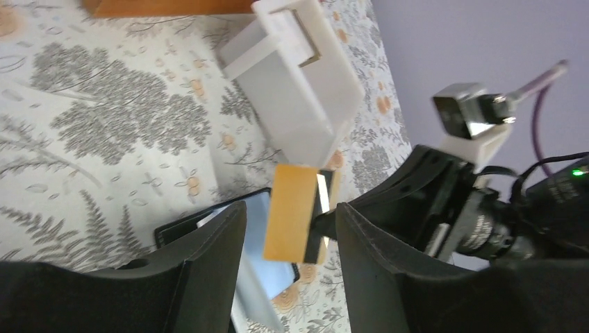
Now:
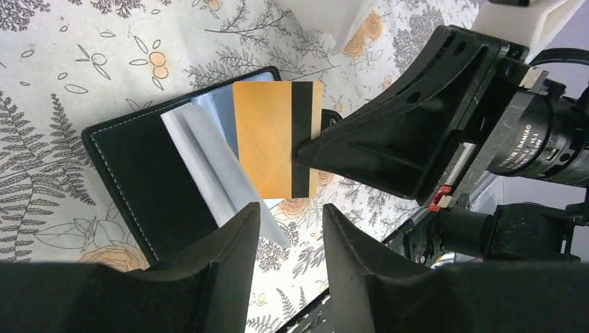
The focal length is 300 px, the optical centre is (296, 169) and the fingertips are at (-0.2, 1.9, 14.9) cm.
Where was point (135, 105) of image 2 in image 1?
[174, 214]
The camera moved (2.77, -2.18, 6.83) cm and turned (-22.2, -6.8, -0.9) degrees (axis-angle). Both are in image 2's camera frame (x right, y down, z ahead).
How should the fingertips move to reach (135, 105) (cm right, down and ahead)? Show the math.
In image 1: (174, 214)
Lens distortion: small
With the camera's turn undone = (174, 214) rotated by (22.2, 6.8, 0.9) degrees = (213, 95)
Shift in x = 213 - 135 = 78 px
Pixels from centre = 213 - 296 = -83 px
Depth = (focal length * move right - pixels from centre * move ahead) / shift = (300 * 2.77 - (-83) * 6.83) / 78 = (831 - (-566.89)) / 78 = 1397.89 / 78 = 17.9 cm
Right of the camera = (x - centre x) * depth / focal length = (135 - 296) * 17.9 / 300 = -9.6 cm
Down from the camera = (y - centre y) * depth / focal length = (105 - 169) * 17.9 / 300 = -3.8 cm
From the fingertips = (right, down, depth) - fingertips = (-9.6, -3.8, 17.9) - (-0.2, 1.9, 14.9) = (-9.4, -5.7, 3.0) cm
Between the fingers? no
